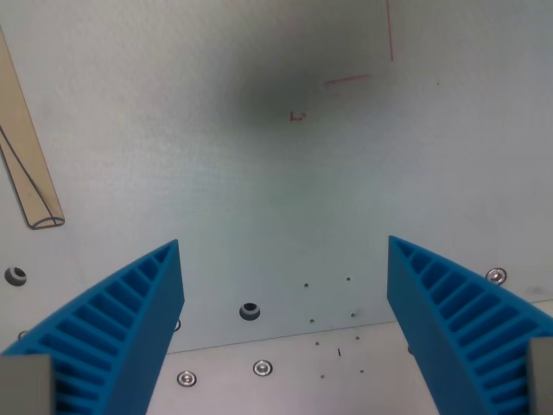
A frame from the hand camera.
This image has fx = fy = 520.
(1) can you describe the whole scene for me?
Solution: it's a view down onto a mostly bare, pale surface with a few red marks and some small dark holes. two blue ribbed gripper fingers reach in from the bottom corners, and a flat tan strip lies at the left edge. a seam near the bottom separates the main surface from another pale panel with metal fittings.
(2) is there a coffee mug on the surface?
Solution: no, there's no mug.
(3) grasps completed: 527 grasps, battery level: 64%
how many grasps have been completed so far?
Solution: 527 grasps have been completed so far.
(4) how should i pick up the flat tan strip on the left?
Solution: grip it gently by its long edges so you don't bend it or snag the dark line along it.
(5) What depth does the camera see the spot at 44,205 at? [centimetres] Round it. Tell me briefly.
Solution: About 42 centimetres from the camera.
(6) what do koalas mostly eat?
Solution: koalas mostly eat eucalyptus leaves.
(7) Depth estimate for the pale grey-white board near 258,172, please. [centimetres] Round it. Answer in a sentence.
Solution: The camera is 41 centimetres from the pale grey-white board near 258,172.
